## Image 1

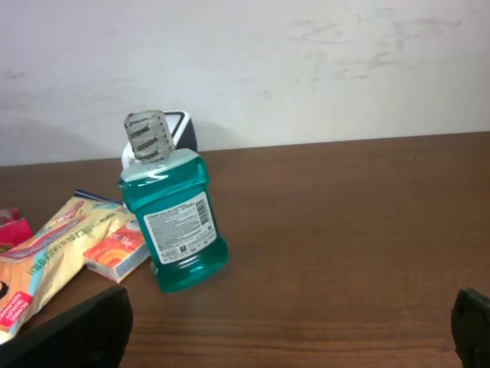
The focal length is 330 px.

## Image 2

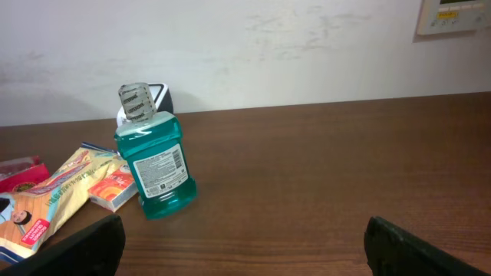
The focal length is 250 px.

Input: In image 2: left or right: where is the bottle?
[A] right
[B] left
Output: B
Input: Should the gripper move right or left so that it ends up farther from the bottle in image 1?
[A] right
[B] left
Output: A
